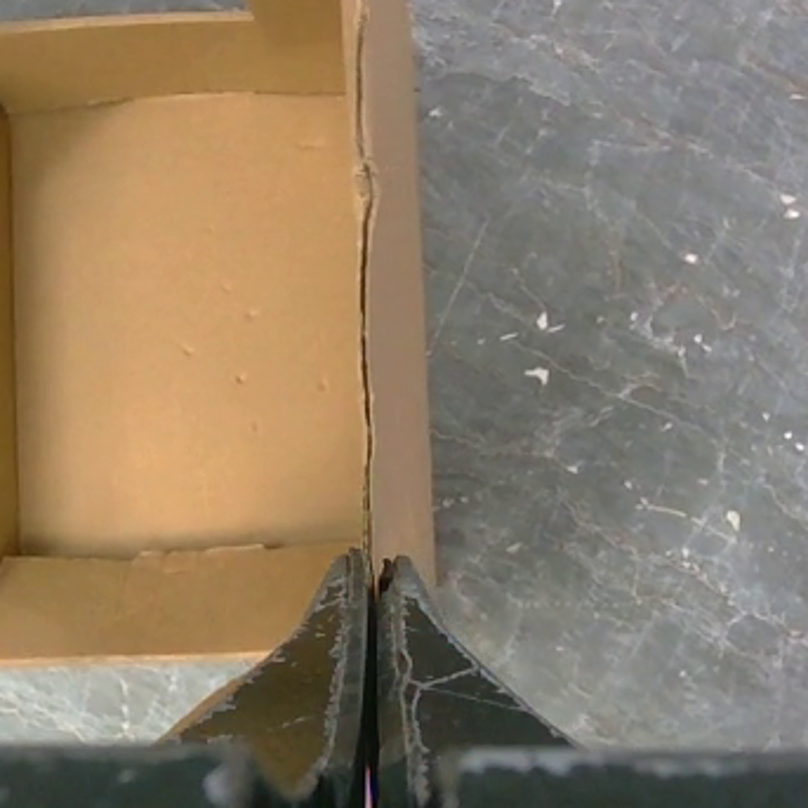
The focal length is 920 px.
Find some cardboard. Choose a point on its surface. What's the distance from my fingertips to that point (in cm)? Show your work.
Where the fingertips would meet: at (374, 580), depth ≈ 14.9 cm
Cardboard: at (189, 368), depth ≈ 40.8 cm
Forward = object depth − fingertip depth = 40.8 − 14.9 = 25.9 cm
Right of the fingertips ≈ -8.5 cm
Down from the fingertips ≈ -6.5 cm
Straight-line distance = √(forward² + right² + down²) = √(25.9² + (-8.5)² + (-6.5)²) = 28.0 cm
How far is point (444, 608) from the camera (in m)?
0.421
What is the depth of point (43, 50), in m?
0.379
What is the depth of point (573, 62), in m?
0.431
